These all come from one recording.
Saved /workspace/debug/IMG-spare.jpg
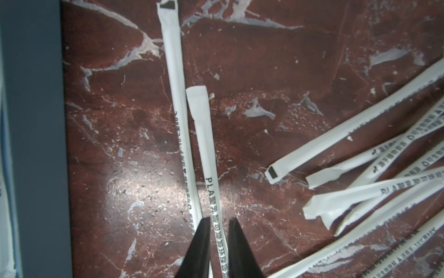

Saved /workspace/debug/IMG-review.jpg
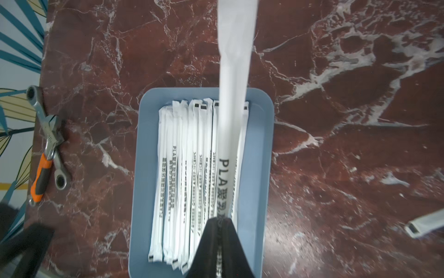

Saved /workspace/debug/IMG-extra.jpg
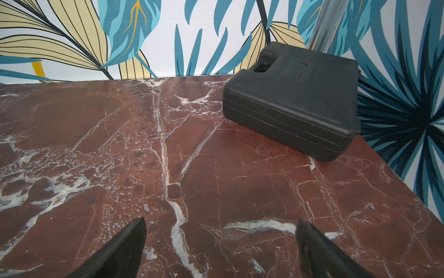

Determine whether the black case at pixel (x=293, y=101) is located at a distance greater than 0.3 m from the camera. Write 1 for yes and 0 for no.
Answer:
0
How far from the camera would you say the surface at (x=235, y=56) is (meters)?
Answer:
The depth is 0.412 m.
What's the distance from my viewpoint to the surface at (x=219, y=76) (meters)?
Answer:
Roughly 0.401 m.
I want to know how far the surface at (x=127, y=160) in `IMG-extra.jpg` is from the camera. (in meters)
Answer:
The camera is 0.229 m from the surface at (x=127, y=160) in `IMG-extra.jpg`.
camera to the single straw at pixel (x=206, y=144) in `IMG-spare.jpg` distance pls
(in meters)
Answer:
0.125 m.
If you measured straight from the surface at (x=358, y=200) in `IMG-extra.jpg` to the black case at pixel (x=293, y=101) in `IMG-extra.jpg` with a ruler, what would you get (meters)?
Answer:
It's about 0.143 m.
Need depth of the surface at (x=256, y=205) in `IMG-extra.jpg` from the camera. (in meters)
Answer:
Its depth is about 0.191 m.
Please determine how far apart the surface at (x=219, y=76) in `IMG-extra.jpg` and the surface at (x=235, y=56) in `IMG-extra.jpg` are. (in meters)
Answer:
They're about 0.068 m apart.
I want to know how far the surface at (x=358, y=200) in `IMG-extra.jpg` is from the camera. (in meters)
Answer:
Looks like 0.197 m.
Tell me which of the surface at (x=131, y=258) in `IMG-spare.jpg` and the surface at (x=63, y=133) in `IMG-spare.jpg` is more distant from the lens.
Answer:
The surface at (x=131, y=258) in `IMG-spare.jpg` is farther.
